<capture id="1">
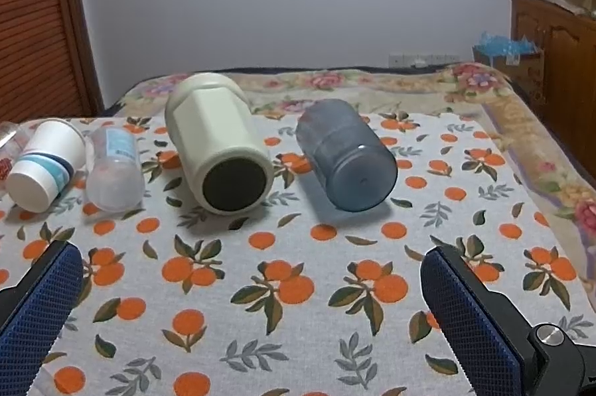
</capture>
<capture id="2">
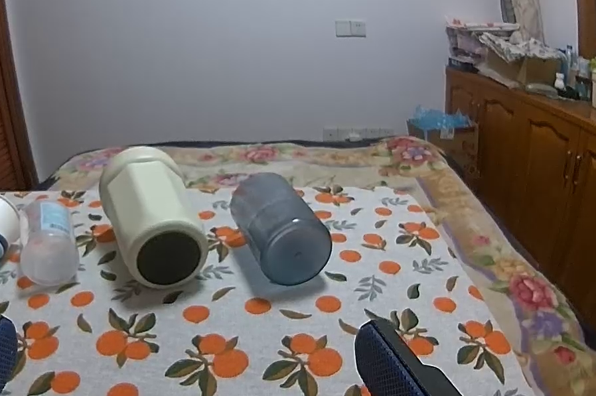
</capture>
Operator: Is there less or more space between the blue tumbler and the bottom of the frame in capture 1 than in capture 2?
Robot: more
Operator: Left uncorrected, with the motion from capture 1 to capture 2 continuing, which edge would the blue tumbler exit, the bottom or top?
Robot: bottom
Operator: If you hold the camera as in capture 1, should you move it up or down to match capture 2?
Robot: up
